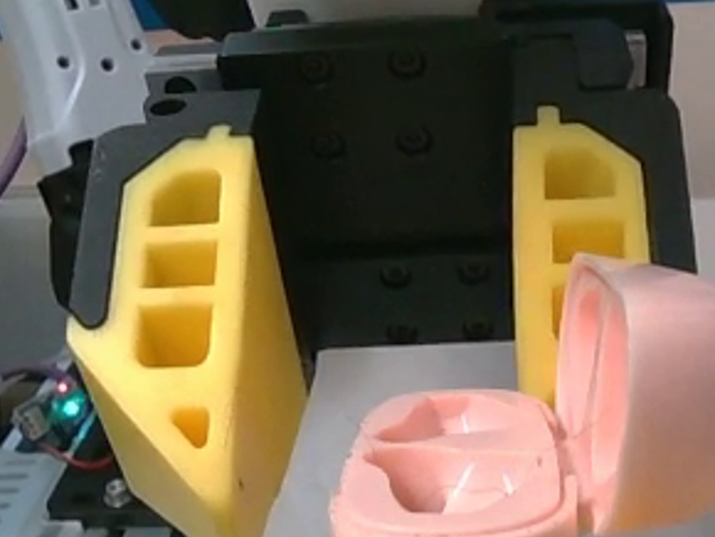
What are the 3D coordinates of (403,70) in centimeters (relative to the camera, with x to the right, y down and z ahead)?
(0.8, -3.4, 17.1)

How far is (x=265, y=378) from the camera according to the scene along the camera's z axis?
0.144 m

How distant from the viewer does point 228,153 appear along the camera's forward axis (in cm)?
15.6

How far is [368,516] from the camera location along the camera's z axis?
0.237 feet

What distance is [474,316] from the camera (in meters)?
0.194

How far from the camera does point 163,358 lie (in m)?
0.143

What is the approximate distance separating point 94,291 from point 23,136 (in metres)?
0.357

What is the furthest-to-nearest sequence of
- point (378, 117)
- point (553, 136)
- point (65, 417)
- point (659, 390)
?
1. point (65, 417)
2. point (378, 117)
3. point (553, 136)
4. point (659, 390)

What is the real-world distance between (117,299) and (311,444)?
359 millimetres

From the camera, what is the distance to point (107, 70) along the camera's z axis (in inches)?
17.32

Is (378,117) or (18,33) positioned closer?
(378,117)

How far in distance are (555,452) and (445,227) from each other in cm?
11.0

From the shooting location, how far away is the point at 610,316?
7.8 cm

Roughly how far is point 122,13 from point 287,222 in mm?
286

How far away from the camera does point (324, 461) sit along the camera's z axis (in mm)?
477

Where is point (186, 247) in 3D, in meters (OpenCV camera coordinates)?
(-0.025, -0.003, 0.147)

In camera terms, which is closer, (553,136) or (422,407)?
(422,407)

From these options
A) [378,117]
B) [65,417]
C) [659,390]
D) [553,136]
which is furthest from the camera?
[65,417]

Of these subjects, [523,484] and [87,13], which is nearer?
[523,484]

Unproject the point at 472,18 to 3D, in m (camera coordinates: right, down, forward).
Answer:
(0.021, -0.045, 0.176)

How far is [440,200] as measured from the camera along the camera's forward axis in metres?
0.184

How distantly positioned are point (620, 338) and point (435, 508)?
0.067 ft
